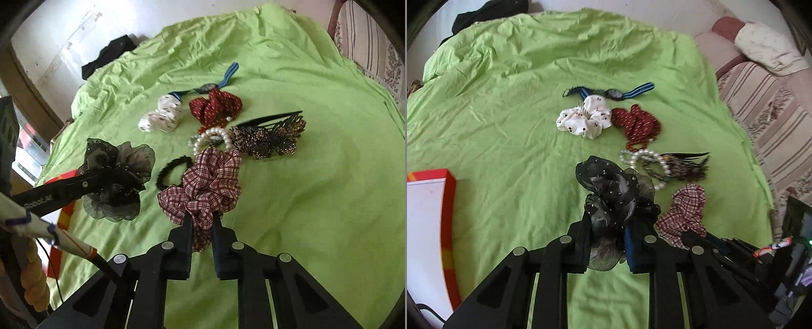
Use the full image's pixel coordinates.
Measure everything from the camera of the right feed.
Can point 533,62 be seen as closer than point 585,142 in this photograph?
No

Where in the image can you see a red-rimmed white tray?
(425, 227)

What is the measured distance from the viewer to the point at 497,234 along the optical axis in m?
0.139

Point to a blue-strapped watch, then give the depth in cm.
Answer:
(614, 94), 33.8 cm

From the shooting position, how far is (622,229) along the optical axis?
89 mm

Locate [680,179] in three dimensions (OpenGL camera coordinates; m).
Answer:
(0.123, -0.017, -0.245)

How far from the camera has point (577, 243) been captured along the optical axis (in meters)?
0.074

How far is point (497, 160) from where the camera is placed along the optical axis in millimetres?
186

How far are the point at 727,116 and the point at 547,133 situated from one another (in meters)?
0.566

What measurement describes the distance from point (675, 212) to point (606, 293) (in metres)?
0.125

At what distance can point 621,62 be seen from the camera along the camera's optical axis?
1.141 feet

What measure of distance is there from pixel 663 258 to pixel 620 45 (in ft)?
1.533

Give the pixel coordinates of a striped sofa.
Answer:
(774,114)

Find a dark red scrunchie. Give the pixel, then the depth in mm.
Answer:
(637, 124), 264 mm

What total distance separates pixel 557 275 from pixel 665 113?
14.83 inches

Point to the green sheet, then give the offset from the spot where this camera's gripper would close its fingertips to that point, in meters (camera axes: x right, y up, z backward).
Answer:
(508, 126), offset (-0.170, 0.107, -0.088)

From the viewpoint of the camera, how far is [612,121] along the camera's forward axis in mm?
277

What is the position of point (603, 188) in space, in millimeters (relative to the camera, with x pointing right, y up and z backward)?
(-4, -13, -102)

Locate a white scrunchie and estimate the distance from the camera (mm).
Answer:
(584, 119), 212 mm

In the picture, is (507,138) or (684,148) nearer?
(507,138)

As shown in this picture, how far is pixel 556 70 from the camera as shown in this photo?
0.308 metres

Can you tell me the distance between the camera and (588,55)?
330 mm

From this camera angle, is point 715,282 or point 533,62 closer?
point 715,282
